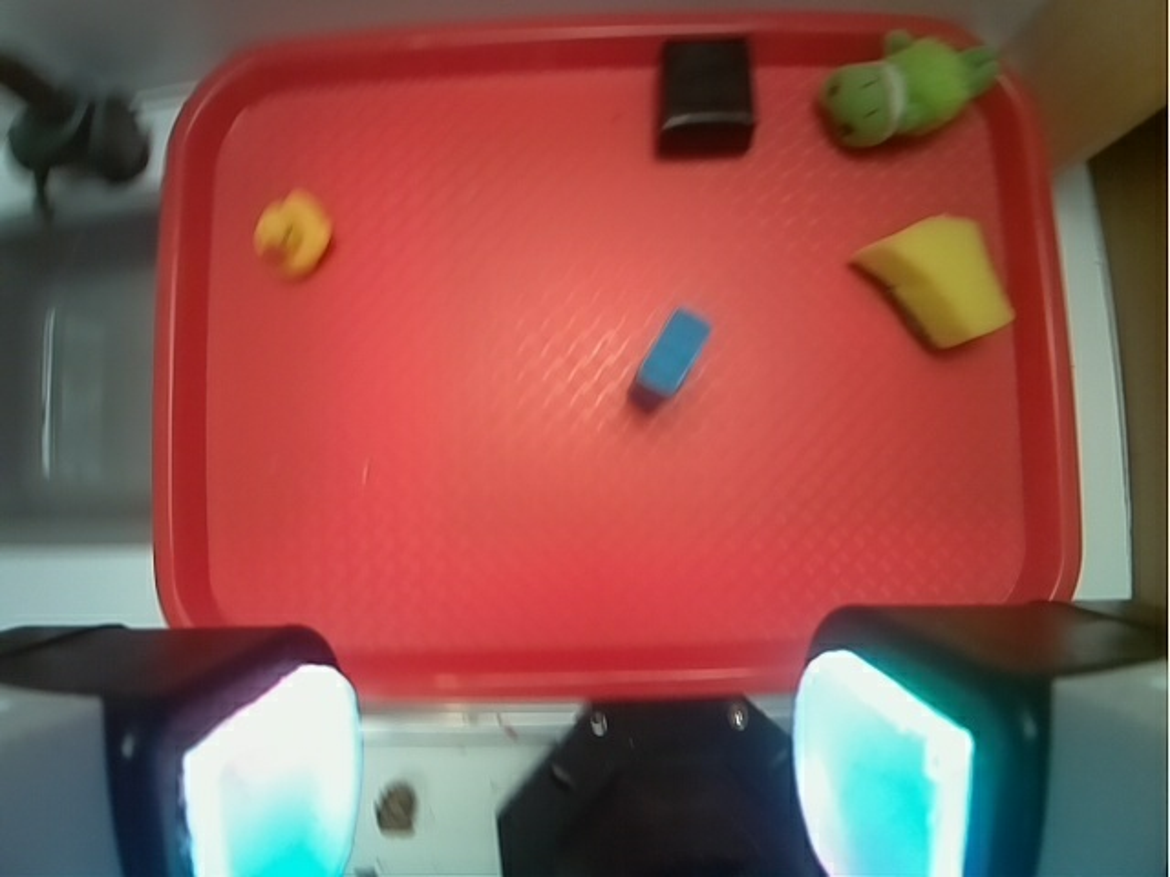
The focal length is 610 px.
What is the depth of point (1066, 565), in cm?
24.9
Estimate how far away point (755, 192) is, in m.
0.276
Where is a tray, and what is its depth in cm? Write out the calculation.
Location: (202, 549)
Endpoints: (155, 373), (1065, 342)
Span in pixels = sqrt((1065 - 155)^2 + (373 - 342)^2) = 911 px
Physical span: about 41.9 cm
Depth = focal length * physical span / span in pixels = 610 * 41.9 / 911 = 28.1 cm
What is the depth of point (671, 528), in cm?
27.0
